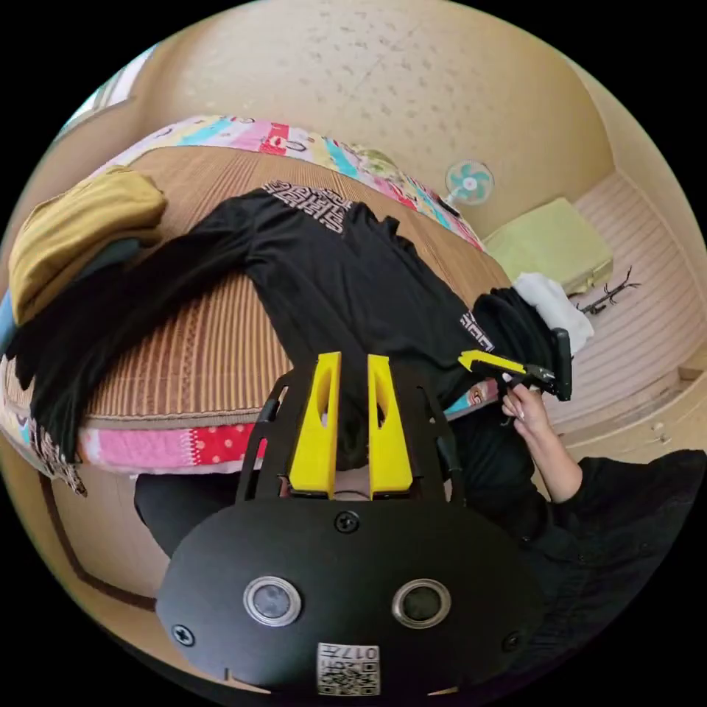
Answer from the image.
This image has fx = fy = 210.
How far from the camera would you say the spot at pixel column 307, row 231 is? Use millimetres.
About 393 millimetres from the camera.

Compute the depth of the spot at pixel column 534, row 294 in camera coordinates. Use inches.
26.3 inches or so.

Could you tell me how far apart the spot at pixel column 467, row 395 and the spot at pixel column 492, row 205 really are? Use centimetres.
My estimate is 241.5 centimetres.

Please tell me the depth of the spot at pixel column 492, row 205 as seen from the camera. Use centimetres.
I'd say 159.0 centimetres.

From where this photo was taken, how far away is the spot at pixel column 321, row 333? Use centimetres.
Depth: 31.9 centimetres.

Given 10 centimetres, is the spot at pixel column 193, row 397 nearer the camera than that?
No.

